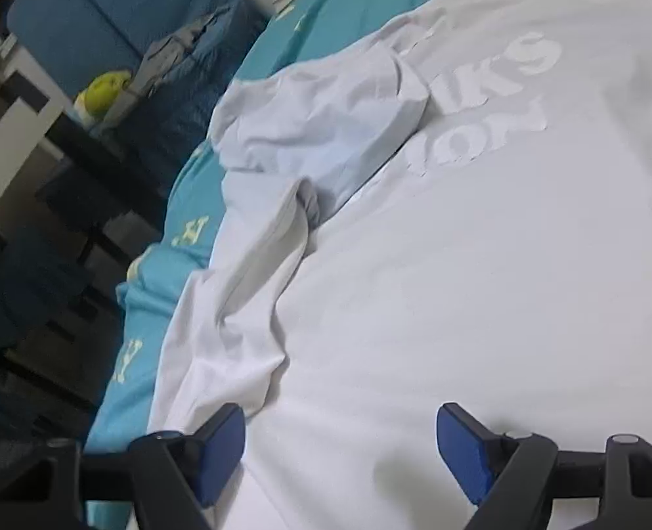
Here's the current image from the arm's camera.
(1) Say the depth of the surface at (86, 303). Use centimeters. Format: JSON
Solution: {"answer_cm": 150.6}
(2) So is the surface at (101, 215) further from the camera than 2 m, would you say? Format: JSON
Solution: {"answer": false}
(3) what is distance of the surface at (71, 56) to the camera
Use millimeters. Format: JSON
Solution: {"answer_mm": 1313}
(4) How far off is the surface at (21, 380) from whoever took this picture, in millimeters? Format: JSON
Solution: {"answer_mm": 1095}
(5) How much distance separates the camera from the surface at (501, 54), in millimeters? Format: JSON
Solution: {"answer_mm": 350}
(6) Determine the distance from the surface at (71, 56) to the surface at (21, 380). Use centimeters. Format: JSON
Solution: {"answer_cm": 99.3}
